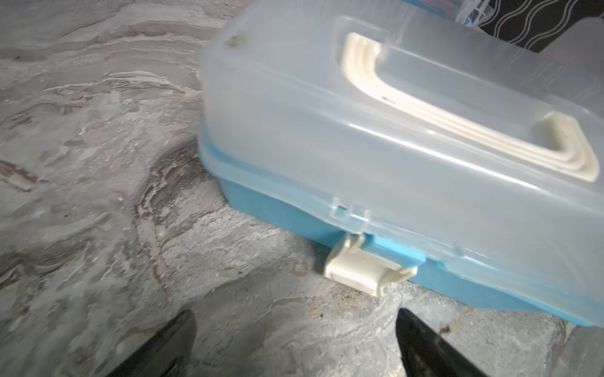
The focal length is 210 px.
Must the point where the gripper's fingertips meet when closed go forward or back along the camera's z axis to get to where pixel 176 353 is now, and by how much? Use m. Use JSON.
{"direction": "back", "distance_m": 0.020}

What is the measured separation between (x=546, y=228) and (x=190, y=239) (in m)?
0.208

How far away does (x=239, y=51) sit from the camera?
9.3cm

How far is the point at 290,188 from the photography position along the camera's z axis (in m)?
0.115

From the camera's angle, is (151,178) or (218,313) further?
(151,178)

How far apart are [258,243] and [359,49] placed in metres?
0.143

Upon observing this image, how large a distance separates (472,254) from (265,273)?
13.1 centimetres

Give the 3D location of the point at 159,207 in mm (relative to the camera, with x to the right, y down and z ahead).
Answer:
(-114, 22, 174)

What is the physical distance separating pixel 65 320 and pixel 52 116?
0.174 m

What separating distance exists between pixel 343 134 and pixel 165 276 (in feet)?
0.518

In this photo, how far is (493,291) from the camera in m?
0.137

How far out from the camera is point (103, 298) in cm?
14.4

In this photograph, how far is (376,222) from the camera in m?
0.112

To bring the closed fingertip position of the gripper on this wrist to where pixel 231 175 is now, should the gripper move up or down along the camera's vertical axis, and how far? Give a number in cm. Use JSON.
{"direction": "up", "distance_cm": 5.2}

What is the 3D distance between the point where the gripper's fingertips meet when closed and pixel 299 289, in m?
0.073

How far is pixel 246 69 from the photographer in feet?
0.291

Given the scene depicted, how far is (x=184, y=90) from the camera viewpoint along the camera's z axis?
0.239 metres

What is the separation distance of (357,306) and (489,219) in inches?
4.35

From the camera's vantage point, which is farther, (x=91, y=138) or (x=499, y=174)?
(x=91, y=138)

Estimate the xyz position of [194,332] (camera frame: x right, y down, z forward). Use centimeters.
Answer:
(-4.3, 6.1, 8.9)

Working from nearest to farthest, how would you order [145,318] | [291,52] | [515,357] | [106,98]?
[291,52] < [145,318] < [515,357] < [106,98]

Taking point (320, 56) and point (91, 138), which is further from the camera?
point (91, 138)

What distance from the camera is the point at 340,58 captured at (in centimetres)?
10.5

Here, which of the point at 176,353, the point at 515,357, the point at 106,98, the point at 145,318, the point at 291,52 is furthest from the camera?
the point at 106,98

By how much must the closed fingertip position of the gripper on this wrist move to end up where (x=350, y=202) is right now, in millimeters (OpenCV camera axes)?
(28, -39, 17)

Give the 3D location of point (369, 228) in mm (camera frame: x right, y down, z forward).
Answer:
(38, 25, 113)

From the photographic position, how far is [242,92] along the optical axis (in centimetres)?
8.9
